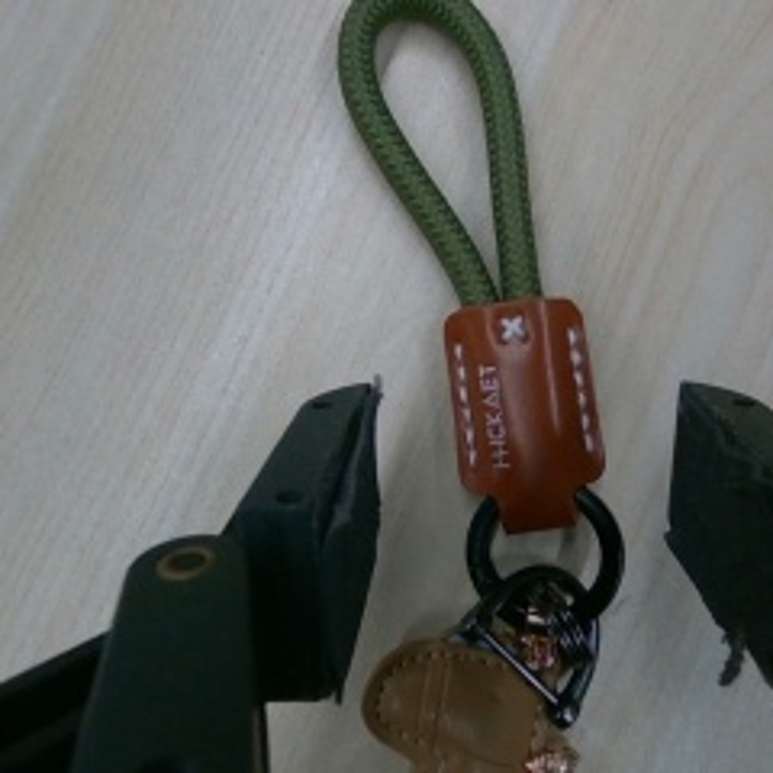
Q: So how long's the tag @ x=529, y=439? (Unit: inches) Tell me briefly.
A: About 1.5 inches, I think.
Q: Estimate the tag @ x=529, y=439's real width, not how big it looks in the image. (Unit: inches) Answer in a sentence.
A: It's about 0.9 inches across.
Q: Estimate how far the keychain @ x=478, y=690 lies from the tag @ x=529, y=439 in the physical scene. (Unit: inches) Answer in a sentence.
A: I get 1.6 inches.
